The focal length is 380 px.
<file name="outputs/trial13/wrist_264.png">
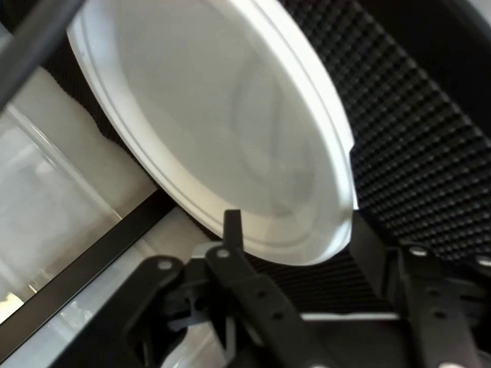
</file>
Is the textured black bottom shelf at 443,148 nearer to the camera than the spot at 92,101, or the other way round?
the textured black bottom shelf at 443,148

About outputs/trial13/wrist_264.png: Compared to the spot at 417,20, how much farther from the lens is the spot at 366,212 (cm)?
3.9cm

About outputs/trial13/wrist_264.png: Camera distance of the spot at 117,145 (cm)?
39.7cm

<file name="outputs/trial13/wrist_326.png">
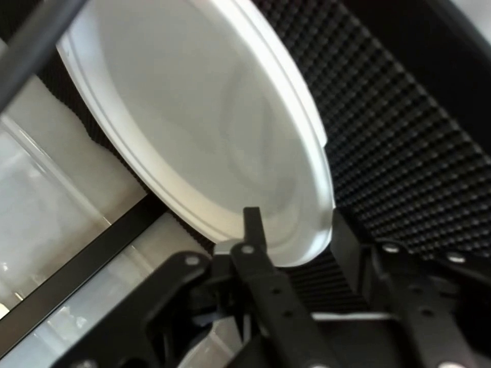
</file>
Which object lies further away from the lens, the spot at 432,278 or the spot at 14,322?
the spot at 14,322

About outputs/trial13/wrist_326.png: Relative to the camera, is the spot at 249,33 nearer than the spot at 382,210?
yes

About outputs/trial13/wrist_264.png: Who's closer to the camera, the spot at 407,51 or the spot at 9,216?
the spot at 407,51

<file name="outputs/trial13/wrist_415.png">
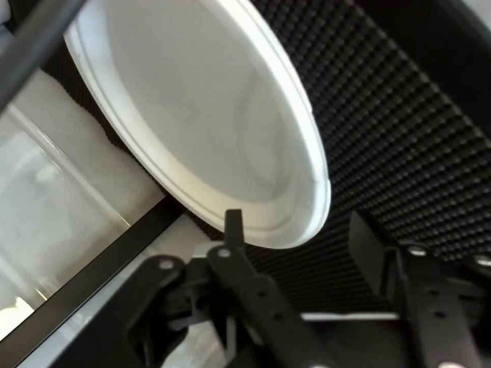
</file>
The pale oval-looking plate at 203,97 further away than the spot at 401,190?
yes

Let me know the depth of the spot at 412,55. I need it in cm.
13.1cm

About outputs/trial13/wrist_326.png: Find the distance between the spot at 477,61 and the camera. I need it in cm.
11.2cm

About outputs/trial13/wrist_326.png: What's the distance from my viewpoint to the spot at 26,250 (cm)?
34.3cm

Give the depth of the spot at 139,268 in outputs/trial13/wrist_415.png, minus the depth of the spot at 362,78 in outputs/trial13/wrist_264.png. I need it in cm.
-3.2cm

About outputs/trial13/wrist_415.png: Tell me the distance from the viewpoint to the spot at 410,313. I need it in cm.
8.9cm

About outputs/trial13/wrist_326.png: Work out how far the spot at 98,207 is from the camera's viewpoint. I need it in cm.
37.4cm

